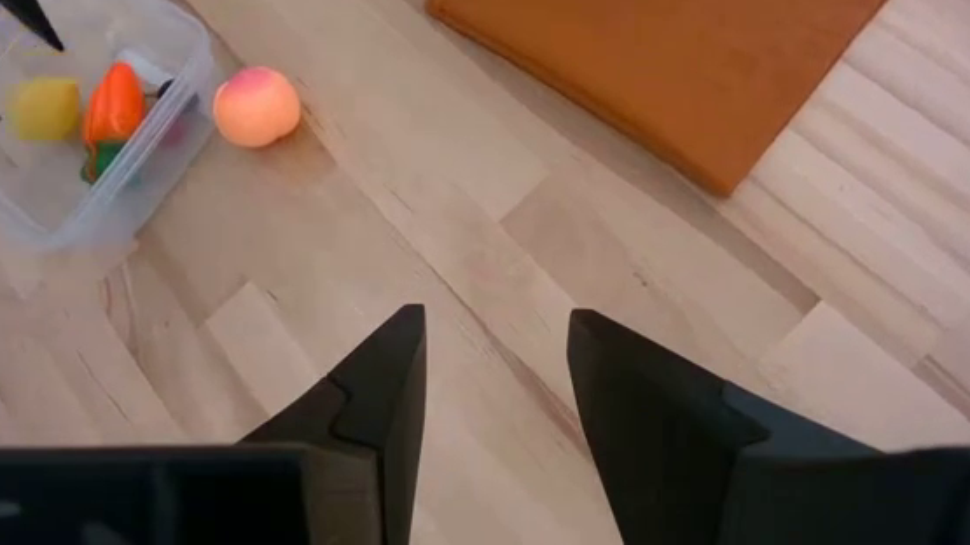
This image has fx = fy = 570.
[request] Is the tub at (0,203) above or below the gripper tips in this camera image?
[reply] In the camera image, the tub at (0,203) is above the gripper tips.
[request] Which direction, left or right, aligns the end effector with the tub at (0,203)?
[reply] Should be left.
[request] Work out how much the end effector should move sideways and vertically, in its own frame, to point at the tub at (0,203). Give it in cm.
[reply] Move 28.0 centimeters left and 4.7 centimeters down.
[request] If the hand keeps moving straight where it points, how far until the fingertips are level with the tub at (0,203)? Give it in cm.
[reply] About 23.5 centimeters.
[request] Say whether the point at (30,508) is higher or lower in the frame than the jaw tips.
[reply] In the frame, the point at (30,508) appears lower than the jaw tips.
